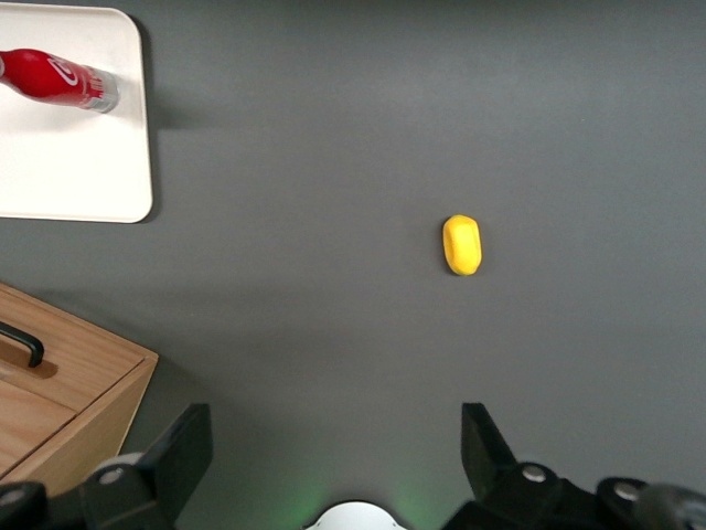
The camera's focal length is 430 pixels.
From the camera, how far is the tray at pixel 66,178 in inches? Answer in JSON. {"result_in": 22.7}
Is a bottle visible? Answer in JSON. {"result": true}
